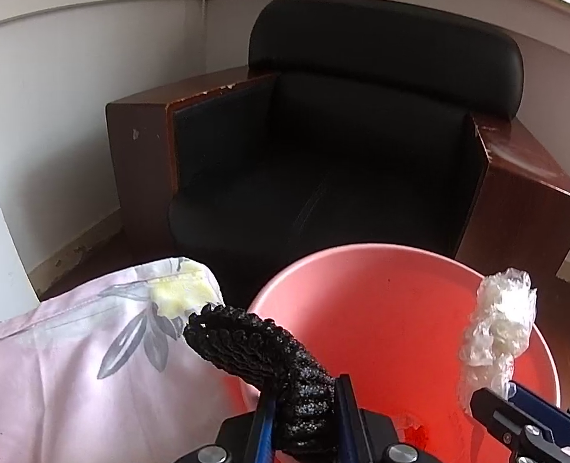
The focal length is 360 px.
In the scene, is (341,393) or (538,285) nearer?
(341,393)

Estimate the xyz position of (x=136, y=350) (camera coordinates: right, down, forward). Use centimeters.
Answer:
(-10.8, 8.2, 23.5)

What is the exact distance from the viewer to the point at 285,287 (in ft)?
0.862

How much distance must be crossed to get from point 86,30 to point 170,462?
1.148m

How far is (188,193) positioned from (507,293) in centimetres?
65.4

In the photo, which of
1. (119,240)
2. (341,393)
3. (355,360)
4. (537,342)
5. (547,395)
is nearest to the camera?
(341,393)

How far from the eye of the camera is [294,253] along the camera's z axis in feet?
1.959

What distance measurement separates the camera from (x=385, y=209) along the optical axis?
2.351 feet

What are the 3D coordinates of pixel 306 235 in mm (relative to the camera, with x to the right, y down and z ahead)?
(36, 7, 615)

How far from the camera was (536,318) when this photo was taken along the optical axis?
3.120 ft

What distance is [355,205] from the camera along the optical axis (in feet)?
2.354

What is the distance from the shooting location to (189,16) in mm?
1212

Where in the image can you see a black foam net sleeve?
(264,362)

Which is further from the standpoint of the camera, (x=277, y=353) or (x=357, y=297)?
(x=357, y=297)

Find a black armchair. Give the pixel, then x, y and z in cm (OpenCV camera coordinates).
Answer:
(341, 145), at (14.9, -23.9, 96.5)

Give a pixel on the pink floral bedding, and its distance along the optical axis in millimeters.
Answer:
(76,368), 214 millimeters

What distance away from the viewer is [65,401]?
0.632 feet

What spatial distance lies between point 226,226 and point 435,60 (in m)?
0.717

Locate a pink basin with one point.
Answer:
[370,297]

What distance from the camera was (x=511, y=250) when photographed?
19.00 inches

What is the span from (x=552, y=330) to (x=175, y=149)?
118.5cm
